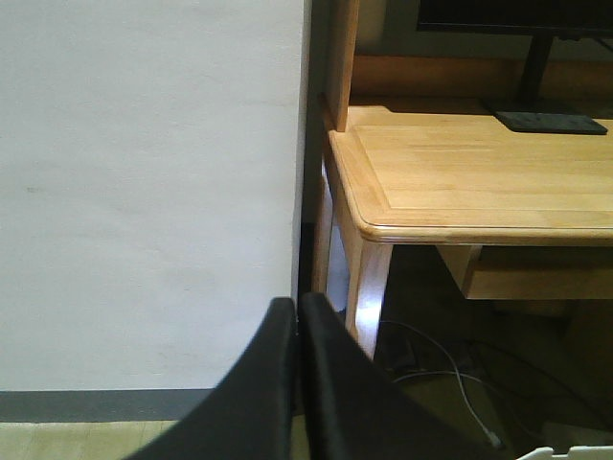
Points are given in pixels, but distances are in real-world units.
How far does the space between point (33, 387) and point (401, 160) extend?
35.95 inches

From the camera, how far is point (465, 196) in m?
0.613

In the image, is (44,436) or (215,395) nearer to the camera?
(215,395)

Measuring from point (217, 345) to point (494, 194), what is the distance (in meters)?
0.648

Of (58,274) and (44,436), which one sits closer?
(58,274)

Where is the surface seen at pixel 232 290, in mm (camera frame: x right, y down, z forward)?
(-125, 158, 937)

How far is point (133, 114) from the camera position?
0.754m

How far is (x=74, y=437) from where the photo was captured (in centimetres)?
103.3

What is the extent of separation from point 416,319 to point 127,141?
1054mm

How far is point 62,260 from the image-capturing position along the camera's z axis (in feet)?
2.884

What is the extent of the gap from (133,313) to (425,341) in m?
0.851

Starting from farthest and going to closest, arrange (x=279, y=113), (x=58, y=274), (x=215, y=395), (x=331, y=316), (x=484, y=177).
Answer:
1. (x=58, y=274)
2. (x=279, y=113)
3. (x=484, y=177)
4. (x=331, y=316)
5. (x=215, y=395)

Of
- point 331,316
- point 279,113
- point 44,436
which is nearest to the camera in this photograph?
point 331,316

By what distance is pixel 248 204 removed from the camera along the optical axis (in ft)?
2.773

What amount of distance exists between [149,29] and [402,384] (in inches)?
41.31

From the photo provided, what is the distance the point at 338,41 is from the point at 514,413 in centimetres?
102.1

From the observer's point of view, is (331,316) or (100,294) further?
(100,294)

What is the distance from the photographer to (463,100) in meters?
0.977

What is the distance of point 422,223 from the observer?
552 mm

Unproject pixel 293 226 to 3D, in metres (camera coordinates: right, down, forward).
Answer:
(-0.004, 0.029, 0.874)

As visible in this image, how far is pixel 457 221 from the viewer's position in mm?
559

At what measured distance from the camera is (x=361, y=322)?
2.108 feet

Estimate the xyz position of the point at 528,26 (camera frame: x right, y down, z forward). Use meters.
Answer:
(0.385, -0.306, 0.794)
